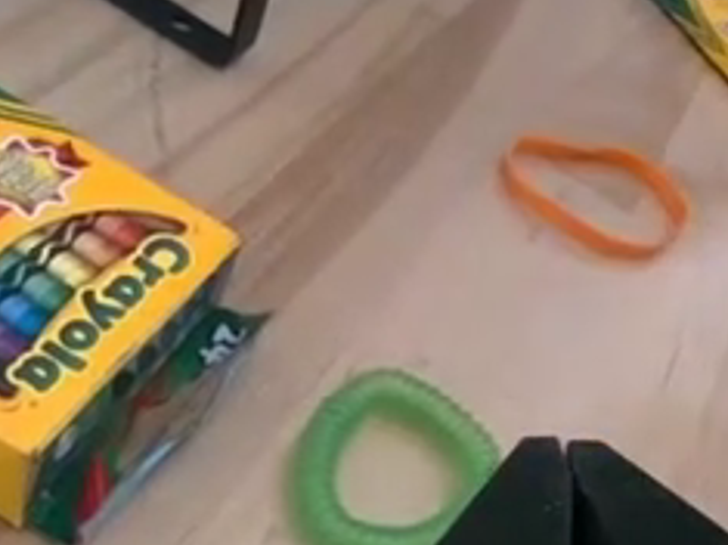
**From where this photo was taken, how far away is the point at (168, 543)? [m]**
0.205 meters

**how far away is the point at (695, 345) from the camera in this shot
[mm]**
294 millimeters

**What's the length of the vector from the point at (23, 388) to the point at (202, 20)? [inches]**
6.6 inches

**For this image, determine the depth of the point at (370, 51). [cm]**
34.4 centimeters

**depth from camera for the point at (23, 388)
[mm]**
190 millimeters

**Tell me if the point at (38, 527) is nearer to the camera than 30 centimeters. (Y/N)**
Y

